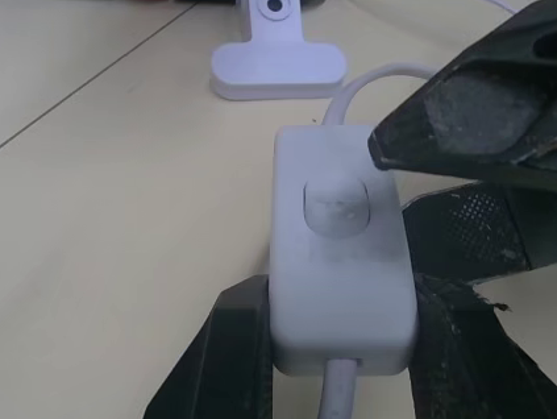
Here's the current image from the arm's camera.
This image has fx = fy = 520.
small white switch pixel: (336,253)
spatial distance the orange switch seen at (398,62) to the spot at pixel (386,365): Not in view
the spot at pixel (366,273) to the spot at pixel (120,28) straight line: 29 cm
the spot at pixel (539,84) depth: 7 cm
